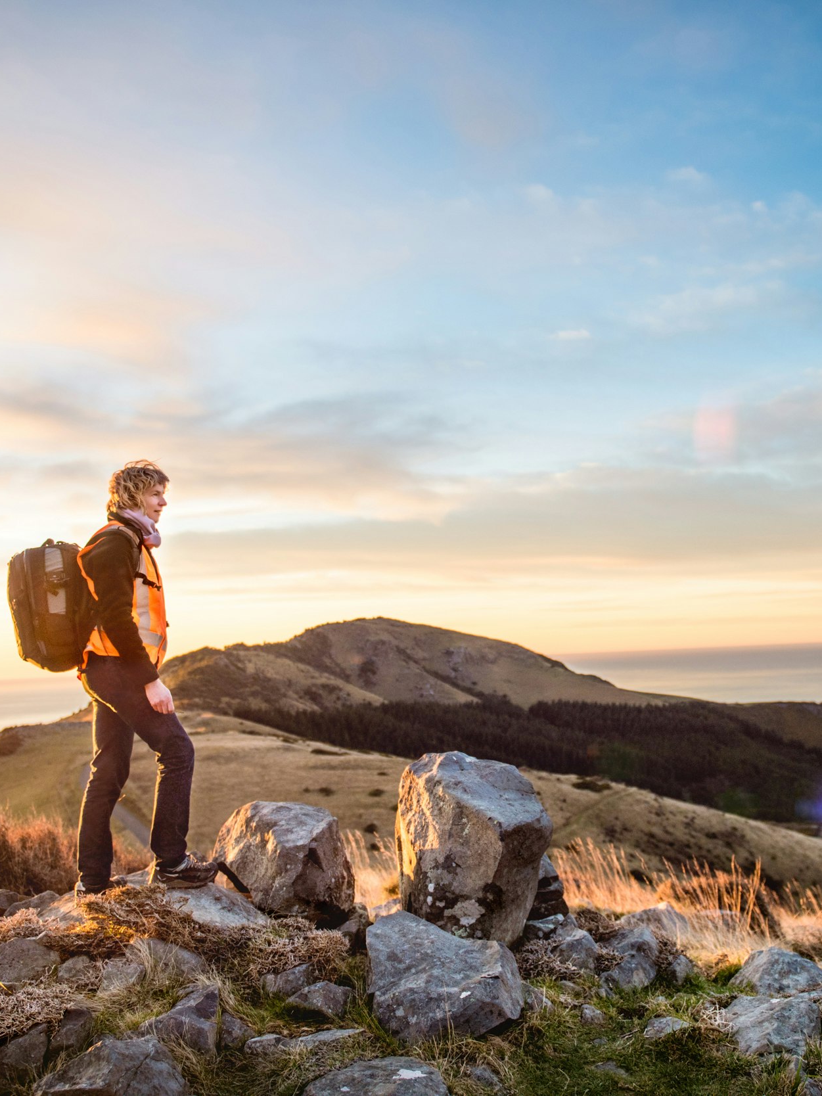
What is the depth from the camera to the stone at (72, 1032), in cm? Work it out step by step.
Edges: (84, 1007), (59, 1052)
Physical span across the line of sight ≈ 30.6 cm
Apparent span = √((84 - 59)² + (1052 - 1007)²) = 51 px
Focal length ≈ 760 px
Depth = focal length × physical span / apparent span = 760 × 30.6 / 51 = 456.0 cm
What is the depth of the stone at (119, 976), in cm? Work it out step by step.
Edges: (101, 974), (145, 974)
Physical span across the line of sight ≈ 30.2 cm
Apparent span = 145 - 101 = 44 px
Depth = focal length × physical span / apparent span = 760 × 30.2 / 44 = 521.6 cm
